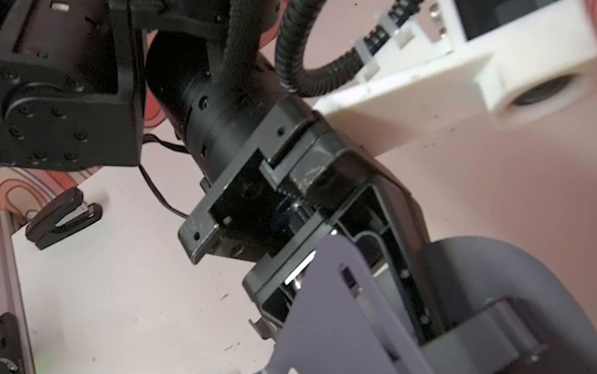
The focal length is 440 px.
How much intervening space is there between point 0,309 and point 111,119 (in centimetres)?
51.2

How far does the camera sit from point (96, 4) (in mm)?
222

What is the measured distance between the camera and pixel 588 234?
0.407 meters

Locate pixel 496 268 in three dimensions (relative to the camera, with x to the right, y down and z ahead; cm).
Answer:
(6.5, 2.6, 15.2)

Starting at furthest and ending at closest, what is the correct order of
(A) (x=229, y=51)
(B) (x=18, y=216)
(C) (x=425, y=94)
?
1. (B) (x=18, y=216)
2. (A) (x=229, y=51)
3. (C) (x=425, y=94)

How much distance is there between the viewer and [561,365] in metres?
0.135

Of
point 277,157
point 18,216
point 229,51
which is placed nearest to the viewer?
point 277,157

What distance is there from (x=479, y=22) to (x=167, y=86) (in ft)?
0.455

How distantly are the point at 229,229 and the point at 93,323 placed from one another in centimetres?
42.4

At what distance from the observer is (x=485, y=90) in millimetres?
163

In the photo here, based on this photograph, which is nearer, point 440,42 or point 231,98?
point 440,42

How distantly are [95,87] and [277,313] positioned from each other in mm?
122

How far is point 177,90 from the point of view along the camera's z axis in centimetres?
21.7

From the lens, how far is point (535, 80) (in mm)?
150

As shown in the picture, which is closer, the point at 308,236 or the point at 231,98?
the point at 308,236

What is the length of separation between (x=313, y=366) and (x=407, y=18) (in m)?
0.131

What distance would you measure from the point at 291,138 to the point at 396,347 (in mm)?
79

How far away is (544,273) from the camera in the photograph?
0.145m

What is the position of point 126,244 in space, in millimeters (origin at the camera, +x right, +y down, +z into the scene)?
(-229, 72, 561)

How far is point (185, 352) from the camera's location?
0.440m

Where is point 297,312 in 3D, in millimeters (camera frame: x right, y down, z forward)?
(-1, 35, 129)

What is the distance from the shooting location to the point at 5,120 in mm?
195
